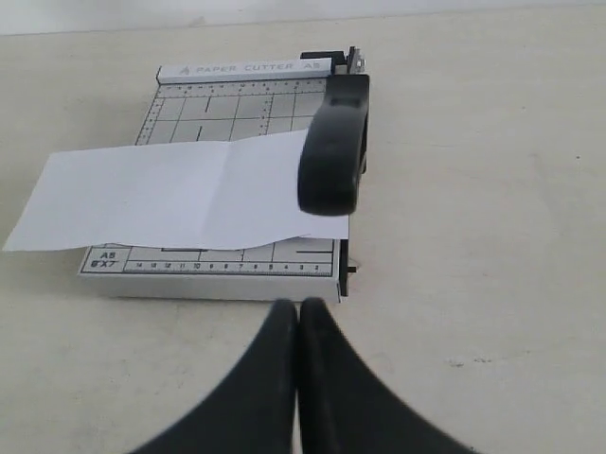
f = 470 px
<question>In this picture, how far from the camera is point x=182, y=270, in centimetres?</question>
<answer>around 30.9 centimeters</answer>
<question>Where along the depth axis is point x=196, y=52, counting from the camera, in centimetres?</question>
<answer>around 53.5 centimeters</answer>
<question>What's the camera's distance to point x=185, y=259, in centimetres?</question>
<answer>around 31.3 centimeters</answer>
